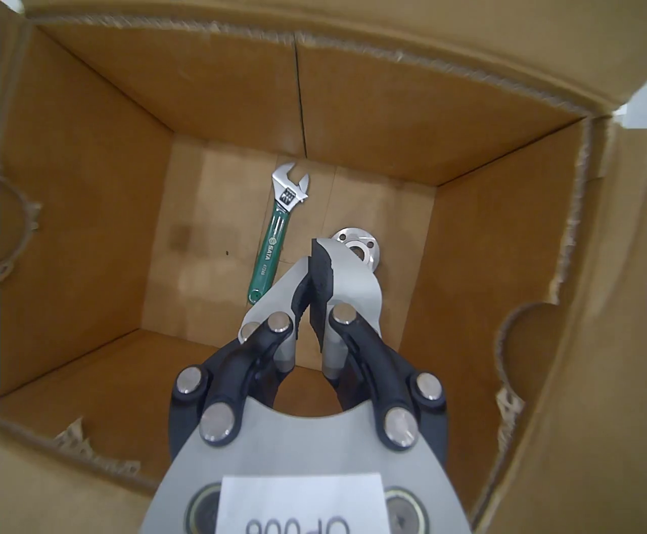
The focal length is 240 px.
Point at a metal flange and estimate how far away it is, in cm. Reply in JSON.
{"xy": [354, 239], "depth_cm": 25.6}
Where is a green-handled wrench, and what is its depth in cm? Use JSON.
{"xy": [277, 230], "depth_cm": 25.4}
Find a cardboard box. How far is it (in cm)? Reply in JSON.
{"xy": [404, 101], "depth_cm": 13.0}
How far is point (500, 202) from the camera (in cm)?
15.4
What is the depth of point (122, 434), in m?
0.147
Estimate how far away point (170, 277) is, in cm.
26.8
